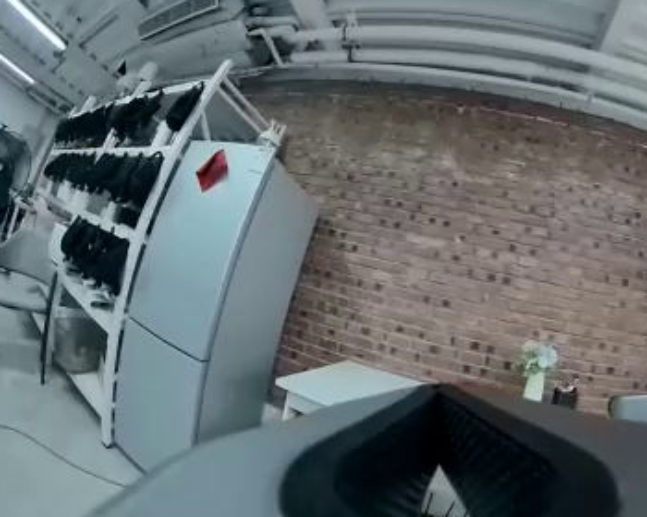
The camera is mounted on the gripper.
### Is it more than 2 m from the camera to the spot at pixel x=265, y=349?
No

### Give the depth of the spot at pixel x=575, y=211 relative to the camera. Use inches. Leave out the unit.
40.9

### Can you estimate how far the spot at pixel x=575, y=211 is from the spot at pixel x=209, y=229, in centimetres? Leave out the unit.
174.9

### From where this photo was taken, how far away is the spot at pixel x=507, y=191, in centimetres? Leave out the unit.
123.2

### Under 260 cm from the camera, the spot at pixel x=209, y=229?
Yes

